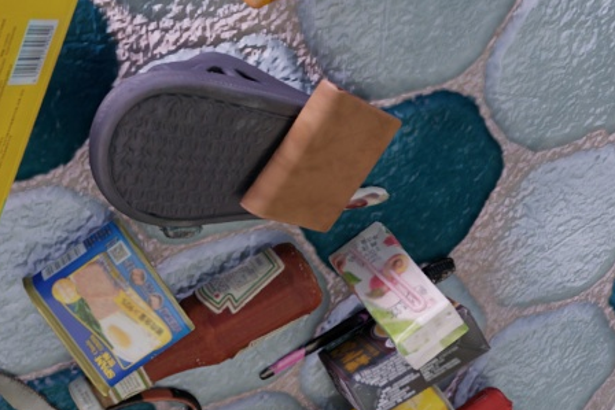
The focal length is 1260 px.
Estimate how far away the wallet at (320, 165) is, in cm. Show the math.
Edges: (360, 98), (278, 222)
Actual size across the line of sight: about 10.4 cm
Apparent size = sqrt((360 - 278)^2 + (222 - 98)^2) = 149 px
Depth = focal length * actual size / apparent size = 1260 * 10.4 / 149 = 87.9 cm
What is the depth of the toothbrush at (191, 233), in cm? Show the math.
Edges: (157, 236), (389, 192)
Actual size across the line of sight: about 17.8 cm
Apparent size = sqrt((389 - 157)^2 + (236 - 192)^2) = 236 px
Depth = focal length * actual size / apparent size = 1260 * 17.8 / 236 = 95.0 cm
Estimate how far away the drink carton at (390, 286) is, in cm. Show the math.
Edges: (354, 237), (442, 351)
Actual size across the line of sight: about 11.1 cm
Apparent size = sqrt((442 - 354)^2 + (351 - 237)^2) = 144 px
Depth = focal length * actual size / apparent size = 1260 * 11.1 / 144 = 97.1 cm
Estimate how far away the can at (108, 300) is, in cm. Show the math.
Edges: (56, 256), (148, 385)
Actual size across the line of sight: about 11.5 cm
Apparent size = sqrt((148 - 56)^2 + (385 - 256)^2) = 158 px
Depth = focal length * actual size / apparent size = 1260 * 11.5 / 158 = 91.7 cm
